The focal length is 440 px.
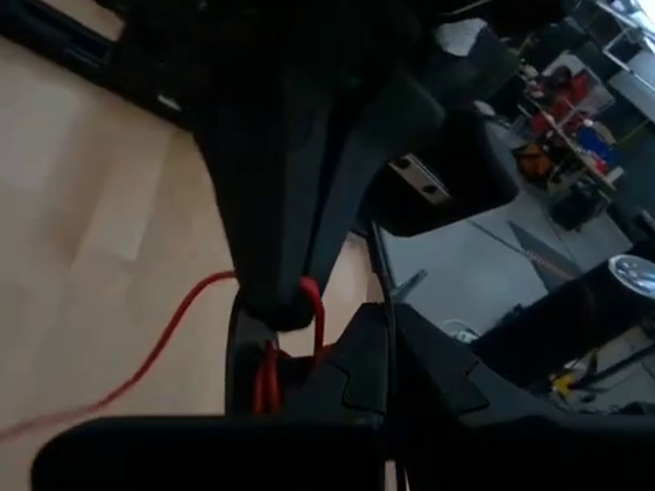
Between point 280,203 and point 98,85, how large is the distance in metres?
0.503

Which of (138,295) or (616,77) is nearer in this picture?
(138,295)

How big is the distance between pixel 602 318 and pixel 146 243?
77.4 cm

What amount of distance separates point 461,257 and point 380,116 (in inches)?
118.52

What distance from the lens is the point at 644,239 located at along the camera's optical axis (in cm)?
224.3

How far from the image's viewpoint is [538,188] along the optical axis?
16.158 feet

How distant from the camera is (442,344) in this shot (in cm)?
7.9

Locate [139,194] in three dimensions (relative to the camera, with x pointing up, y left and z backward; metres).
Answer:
(0.050, 0.183, -0.439)

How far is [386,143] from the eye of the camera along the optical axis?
12.7 centimetres

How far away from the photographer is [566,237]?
4.784 metres

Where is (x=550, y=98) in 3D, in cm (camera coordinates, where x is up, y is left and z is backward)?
(155.5, -236.5, -458.4)

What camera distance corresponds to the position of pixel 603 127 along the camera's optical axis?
15.069 feet

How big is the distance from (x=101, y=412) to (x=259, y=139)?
26.6 centimetres

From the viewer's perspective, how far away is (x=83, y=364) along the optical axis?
0.306 m

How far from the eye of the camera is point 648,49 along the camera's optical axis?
14.267 feet

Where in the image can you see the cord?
[173, 323]

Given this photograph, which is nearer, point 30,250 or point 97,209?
point 30,250

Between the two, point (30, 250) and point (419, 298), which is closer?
point (30, 250)
